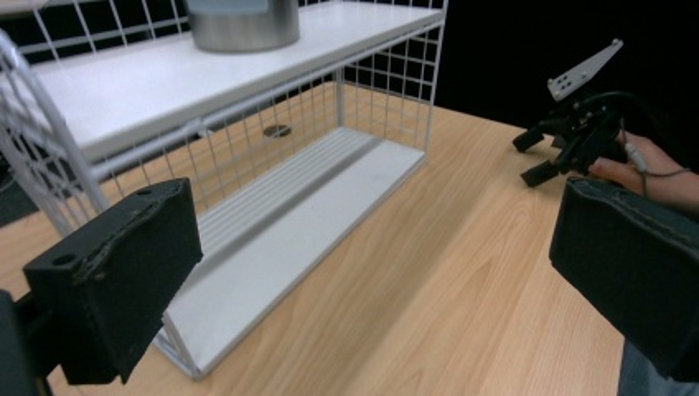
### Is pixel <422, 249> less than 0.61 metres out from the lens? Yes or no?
yes

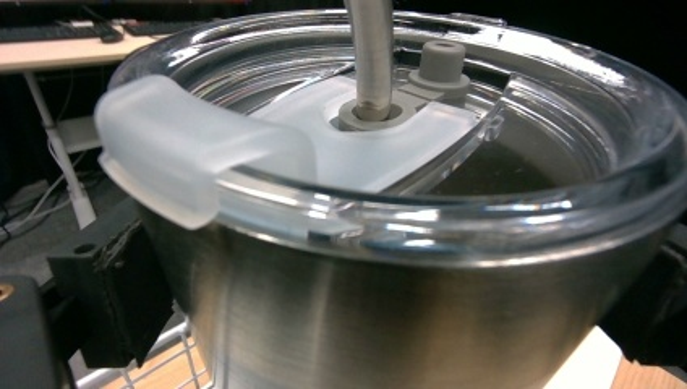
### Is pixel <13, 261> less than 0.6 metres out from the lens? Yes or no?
no

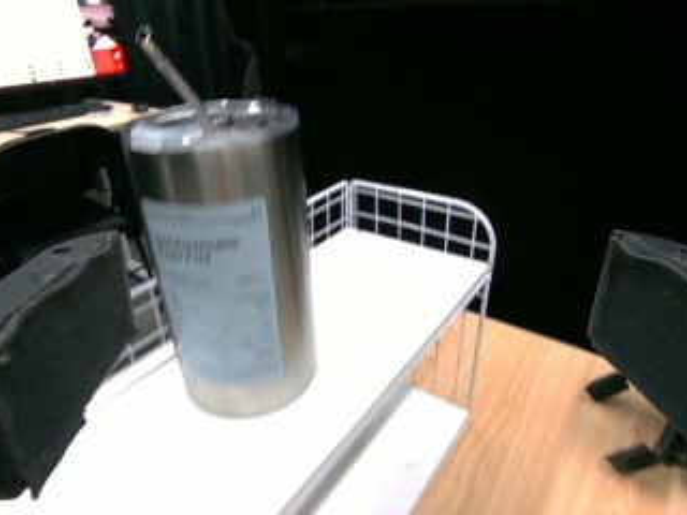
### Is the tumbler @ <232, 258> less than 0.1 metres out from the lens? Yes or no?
no

